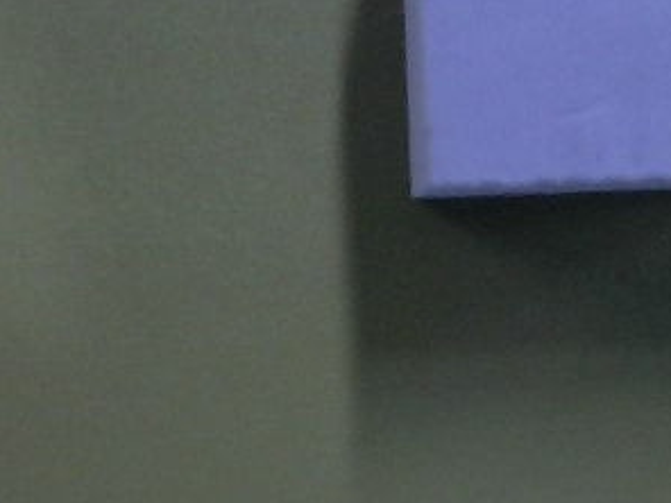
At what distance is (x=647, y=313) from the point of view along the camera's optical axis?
173mm

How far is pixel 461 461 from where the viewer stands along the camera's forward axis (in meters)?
0.175

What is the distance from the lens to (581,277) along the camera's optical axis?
0.569 ft

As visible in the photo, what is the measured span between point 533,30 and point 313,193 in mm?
66

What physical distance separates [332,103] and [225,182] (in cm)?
2.2

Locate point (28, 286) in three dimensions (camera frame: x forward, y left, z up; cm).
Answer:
(17.6, 4.9, -0.6)

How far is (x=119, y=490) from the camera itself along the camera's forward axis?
0.579ft

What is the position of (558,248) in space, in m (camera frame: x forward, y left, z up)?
(0.174, -0.037, 0.001)

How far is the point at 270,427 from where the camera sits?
0.176 m

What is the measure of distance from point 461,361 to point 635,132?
2.69 inches

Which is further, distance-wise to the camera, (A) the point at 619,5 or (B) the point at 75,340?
(B) the point at 75,340

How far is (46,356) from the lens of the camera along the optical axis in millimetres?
176

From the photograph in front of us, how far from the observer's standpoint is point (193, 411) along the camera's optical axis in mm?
176

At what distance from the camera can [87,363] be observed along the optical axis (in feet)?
0.578

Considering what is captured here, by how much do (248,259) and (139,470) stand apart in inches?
1.55

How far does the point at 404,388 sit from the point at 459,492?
0.067 ft

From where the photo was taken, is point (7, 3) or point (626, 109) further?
point (7, 3)

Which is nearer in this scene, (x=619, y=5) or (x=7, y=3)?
(x=619, y=5)

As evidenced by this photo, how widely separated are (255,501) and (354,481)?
0.017 meters

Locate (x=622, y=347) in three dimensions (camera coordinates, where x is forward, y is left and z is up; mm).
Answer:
(174, -49, -16)

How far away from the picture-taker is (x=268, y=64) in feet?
0.571
